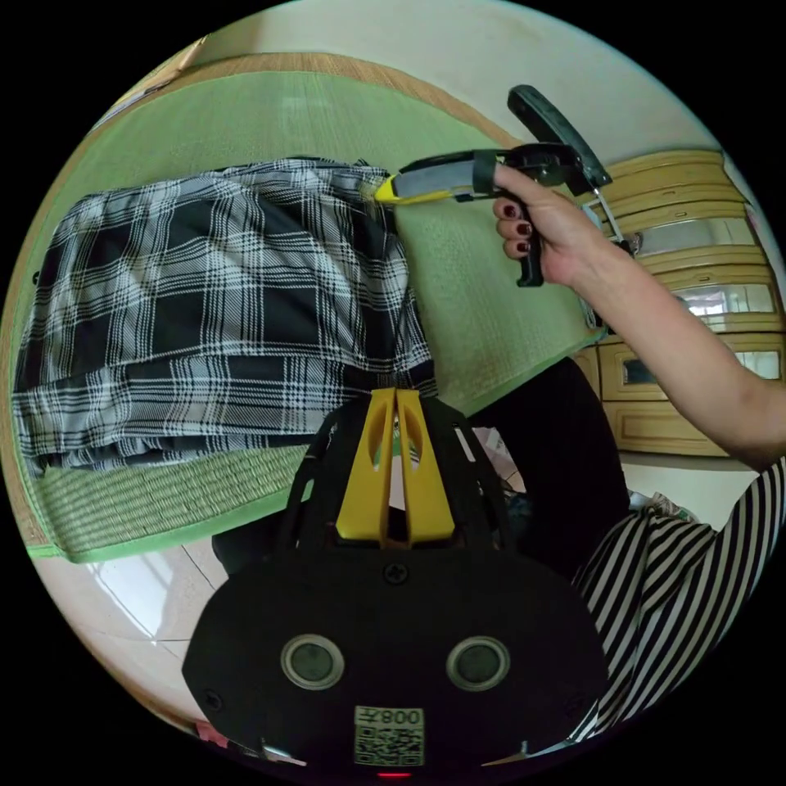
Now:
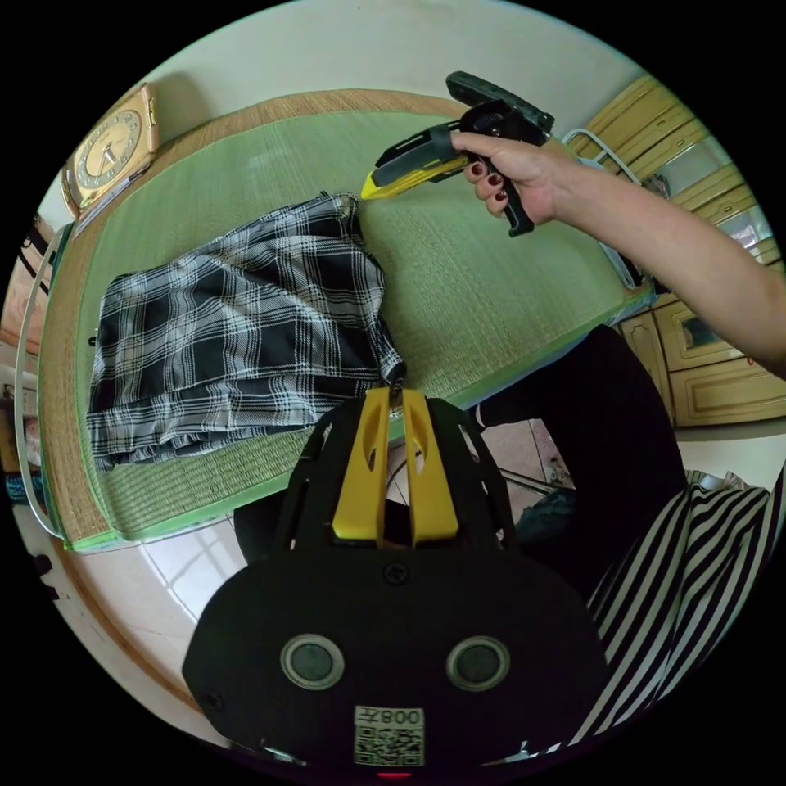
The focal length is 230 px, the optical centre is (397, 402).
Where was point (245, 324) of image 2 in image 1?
[239, 279]
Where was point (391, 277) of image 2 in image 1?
[412, 266]
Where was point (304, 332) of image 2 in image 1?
[328, 304]
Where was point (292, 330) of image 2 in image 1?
[312, 299]
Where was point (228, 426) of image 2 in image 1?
[206, 428]
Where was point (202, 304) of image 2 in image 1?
[183, 245]
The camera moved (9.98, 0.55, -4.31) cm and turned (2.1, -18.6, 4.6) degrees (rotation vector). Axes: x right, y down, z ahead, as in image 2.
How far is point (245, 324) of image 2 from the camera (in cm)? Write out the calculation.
In image 1: (239, 279)
Lens distortion: too large to triangulate
Depth ≈ 23.3 cm
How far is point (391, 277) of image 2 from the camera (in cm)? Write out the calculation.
In image 1: (412, 266)
Lens distortion: too large to triangulate
Depth ≈ 30.1 cm
